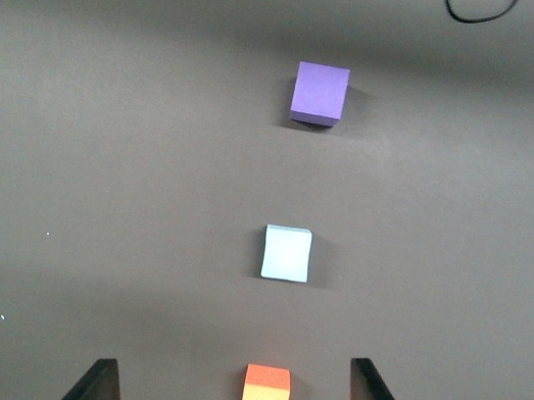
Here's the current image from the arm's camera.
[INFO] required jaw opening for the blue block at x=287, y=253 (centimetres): 6.1
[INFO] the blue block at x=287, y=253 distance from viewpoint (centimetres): 51.6
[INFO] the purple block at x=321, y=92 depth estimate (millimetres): 479
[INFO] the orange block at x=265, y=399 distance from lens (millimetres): 520
